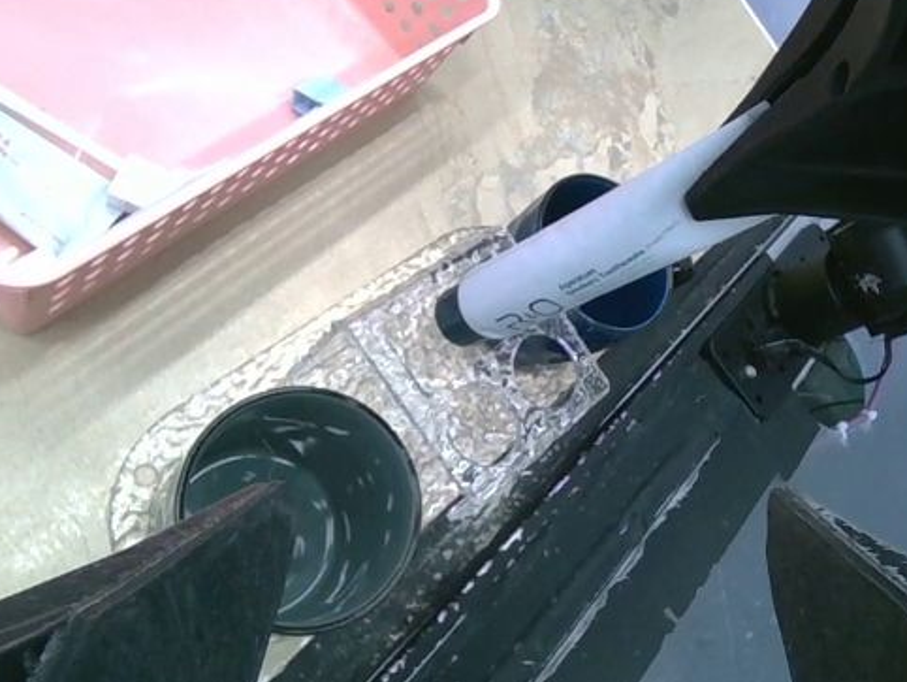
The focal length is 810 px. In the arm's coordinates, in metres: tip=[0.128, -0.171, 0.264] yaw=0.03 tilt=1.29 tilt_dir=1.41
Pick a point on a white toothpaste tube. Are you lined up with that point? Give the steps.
White toothpaste tube: pixel (32, 185)
Going straight down, the gripper lands at: (217, 614)
Offset right in the picture ≈ -0.107 m
Offset up in the picture ≈ 0.166 m
Picture right, in the arm's axes = (cos(yaw), sin(yaw)) = (cos(0.03), sin(0.03)) = (1.000, 0.030)
Picture up, in the arm's axes = (-sin(yaw), cos(yaw)) = (-0.030, 1.000)
Move = offset right × picture right + offset up × picture up = -0.107 × (1.000, 0.030) + 0.166 × (-0.030, 1.000) = (-0.112, 0.163) m
New position = tip + move = (0.128, -0.171) + (-0.112, 0.163) = (0.016, -0.008) m
Distance to move = √((-0.112)² + 0.163²) = 0.198 m
Lined up (within 0.02 m)? 0.198 ≥ 0.02, so no
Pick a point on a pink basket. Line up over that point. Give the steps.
Pink basket: pixel (371, 6)
Going straight down, the gripper lands at: (217, 614)
Offset right in the picture ≈ 0.025 m
Offset up in the picture ≈ 0.345 m
Picture right, in the arm's axes = (cos(yaw), sin(yaw)) = (cos(0.03), sin(0.03)) = (1.000, 0.030)
Picture up, in the arm's axes = (-sin(yaw), cos(yaw)) = (-0.030, 1.000)
Move = offset right × picture right + offset up × picture up = 0.025 × (1.000, 0.030) + 0.345 × (-0.030, 1.000) = (0.015, 0.346) m
New position = tip + move = (0.128, -0.171) + (0.015, 0.346) = (0.143, 0.175) m
Distance to move = √(0.015² + 0.346²) = 0.346 m
Lined up before moving (within 0.02 m)? 0.346 ≥ 0.02, so no
